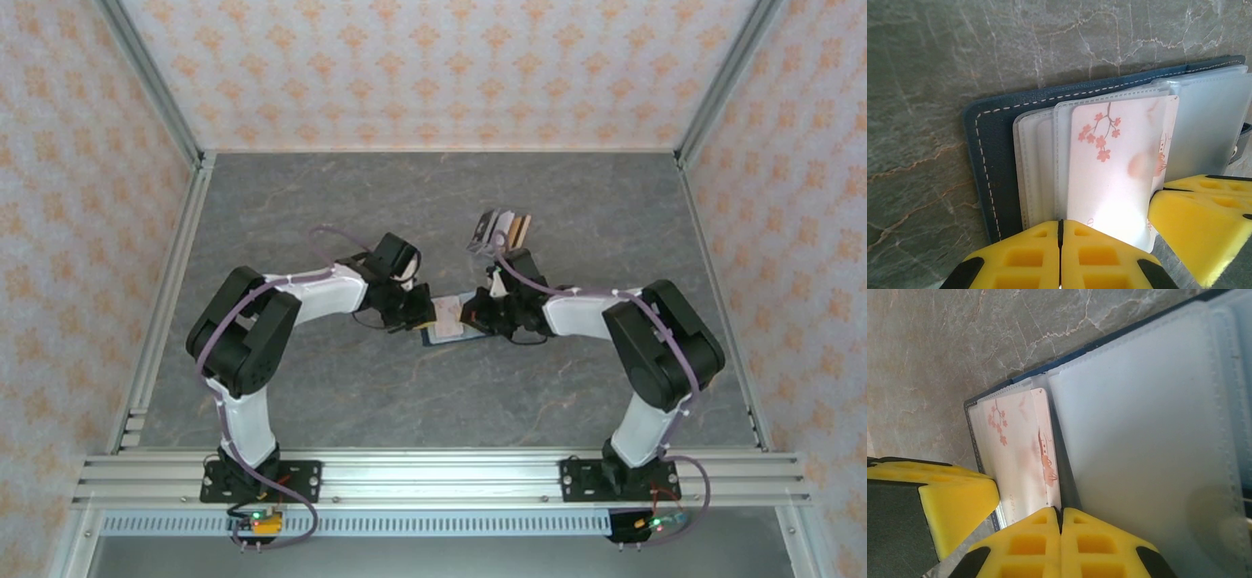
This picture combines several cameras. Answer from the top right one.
the navy card holder near (990, 156) side relative to gripper (left/right):
left
the white credit card near (1113, 174) from fingertips, gripper axes:
right: 2 cm, up: 2 cm, forward: 1 cm
